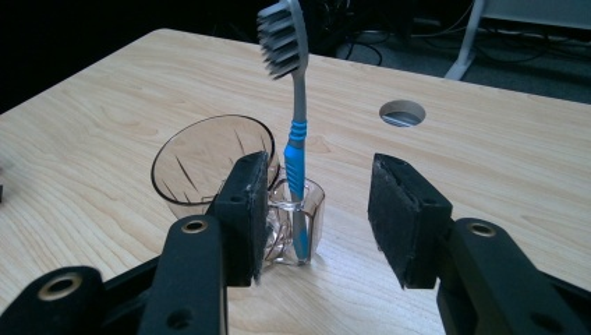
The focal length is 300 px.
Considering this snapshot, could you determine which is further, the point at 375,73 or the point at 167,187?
the point at 375,73

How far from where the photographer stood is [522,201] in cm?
24.8

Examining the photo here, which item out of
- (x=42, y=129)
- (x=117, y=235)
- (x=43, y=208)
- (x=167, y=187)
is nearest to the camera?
(x=167, y=187)

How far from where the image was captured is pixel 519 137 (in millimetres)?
296

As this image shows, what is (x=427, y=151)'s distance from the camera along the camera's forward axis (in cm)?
29.9

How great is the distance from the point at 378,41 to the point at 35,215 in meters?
1.840

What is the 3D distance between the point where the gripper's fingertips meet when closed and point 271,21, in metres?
0.065

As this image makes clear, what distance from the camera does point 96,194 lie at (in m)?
0.321

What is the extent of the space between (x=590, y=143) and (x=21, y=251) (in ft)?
1.773

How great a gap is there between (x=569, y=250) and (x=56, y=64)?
1080 millimetres

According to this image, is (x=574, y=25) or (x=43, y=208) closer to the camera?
(x=43, y=208)

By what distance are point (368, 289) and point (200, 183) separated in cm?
14.8

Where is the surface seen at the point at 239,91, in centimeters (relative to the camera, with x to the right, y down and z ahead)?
(-7.8, -10.6, 42.3)

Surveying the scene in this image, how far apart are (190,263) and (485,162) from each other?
0.298m

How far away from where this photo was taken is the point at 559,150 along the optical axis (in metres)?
0.279

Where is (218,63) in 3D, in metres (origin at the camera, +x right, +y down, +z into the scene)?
(-0.124, -0.167, 0.488)

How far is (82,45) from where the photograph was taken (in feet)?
2.825

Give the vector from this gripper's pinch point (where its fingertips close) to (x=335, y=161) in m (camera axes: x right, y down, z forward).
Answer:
(0.032, -0.013, 0.194)

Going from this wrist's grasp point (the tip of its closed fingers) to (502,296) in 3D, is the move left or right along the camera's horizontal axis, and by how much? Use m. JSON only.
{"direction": "right", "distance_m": 0.026}

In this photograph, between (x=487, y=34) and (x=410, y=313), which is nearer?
(x=410, y=313)

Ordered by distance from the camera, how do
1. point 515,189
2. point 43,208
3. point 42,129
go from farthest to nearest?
1. point 42,129
2. point 43,208
3. point 515,189

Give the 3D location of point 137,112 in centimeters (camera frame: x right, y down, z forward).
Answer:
(-22.0, -7.7, 42.2)

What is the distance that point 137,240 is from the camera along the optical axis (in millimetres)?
273

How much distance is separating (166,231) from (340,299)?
16.5cm

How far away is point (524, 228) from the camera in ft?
0.761

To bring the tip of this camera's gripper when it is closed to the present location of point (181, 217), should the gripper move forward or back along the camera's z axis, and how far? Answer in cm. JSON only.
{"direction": "forward", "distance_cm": 6.4}

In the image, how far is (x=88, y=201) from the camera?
0.317 m
